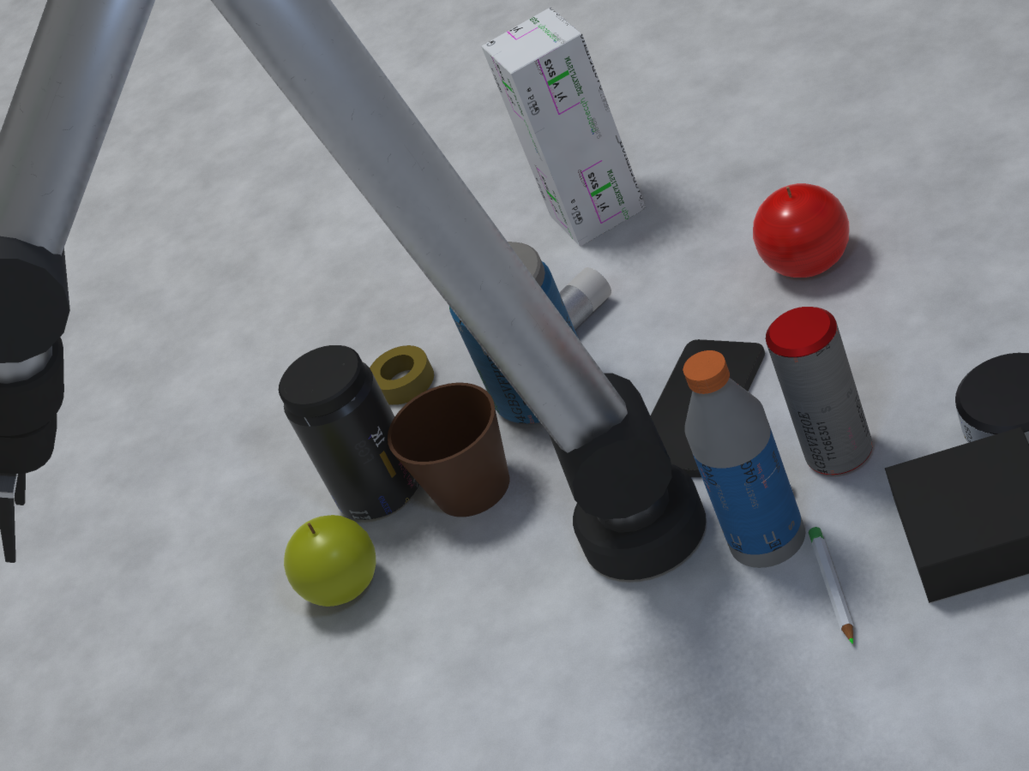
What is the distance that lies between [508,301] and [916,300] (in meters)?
0.441

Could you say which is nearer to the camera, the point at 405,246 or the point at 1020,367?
the point at 405,246

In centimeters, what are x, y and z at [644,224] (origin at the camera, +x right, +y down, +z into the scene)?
(11.9, -14.8, 184.7)

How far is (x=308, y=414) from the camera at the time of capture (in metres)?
1.596

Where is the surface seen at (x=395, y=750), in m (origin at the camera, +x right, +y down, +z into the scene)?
(-0.087, 0.269, 1.487)

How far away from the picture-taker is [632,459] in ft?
4.784

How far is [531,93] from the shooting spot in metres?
1.747

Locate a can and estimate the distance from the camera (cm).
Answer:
(819, 390), 147.8 cm

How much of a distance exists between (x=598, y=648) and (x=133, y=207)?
903 mm

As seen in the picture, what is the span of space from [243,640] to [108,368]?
0.440 meters

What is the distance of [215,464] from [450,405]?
26.2 centimetres

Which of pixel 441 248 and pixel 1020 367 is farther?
pixel 1020 367

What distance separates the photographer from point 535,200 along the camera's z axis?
1.930 metres

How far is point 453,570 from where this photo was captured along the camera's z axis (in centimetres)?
160.3

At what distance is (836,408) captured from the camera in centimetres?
149.3

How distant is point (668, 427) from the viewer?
1.628m

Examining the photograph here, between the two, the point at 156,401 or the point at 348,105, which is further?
the point at 156,401

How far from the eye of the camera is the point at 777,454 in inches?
57.16
